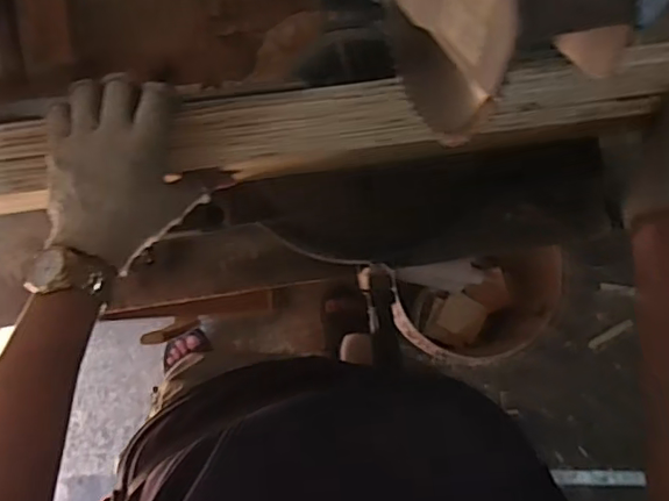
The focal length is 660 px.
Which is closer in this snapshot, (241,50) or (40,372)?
(40,372)

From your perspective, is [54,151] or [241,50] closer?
[54,151]

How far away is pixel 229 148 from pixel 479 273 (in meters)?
0.714

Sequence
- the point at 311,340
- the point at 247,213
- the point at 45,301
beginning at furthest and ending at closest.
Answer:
the point at 311,340, the point at 247,213, the point at 45,301

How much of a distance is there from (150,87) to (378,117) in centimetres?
18.4

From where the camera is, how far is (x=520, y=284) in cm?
116.3

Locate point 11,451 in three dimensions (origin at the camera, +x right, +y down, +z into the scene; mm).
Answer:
(-209, 130, 412)

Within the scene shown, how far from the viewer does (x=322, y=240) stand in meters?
0.589

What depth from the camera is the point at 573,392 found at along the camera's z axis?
1.413 m

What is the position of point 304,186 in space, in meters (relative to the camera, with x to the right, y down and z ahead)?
(-0.027, -0.055, 0.566)

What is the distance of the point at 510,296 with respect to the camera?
1168 mm

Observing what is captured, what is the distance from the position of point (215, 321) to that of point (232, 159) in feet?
2.662

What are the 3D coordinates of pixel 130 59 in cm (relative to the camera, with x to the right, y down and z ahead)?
(-19.6, -18.3, 61.6)

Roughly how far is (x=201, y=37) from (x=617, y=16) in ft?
1.611

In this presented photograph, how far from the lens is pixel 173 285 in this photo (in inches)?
24.48

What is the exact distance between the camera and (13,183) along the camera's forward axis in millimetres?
496

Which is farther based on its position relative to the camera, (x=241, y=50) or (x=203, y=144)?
(x=241, y=50)

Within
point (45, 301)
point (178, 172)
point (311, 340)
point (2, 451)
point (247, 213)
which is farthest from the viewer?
point (311, 340)

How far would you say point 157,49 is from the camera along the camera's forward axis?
2.050 ft

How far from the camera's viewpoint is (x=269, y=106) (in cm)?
53.1

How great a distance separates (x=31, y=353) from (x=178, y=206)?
0.160 m

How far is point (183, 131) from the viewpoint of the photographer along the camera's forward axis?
50.8 cm

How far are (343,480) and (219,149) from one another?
0.271m
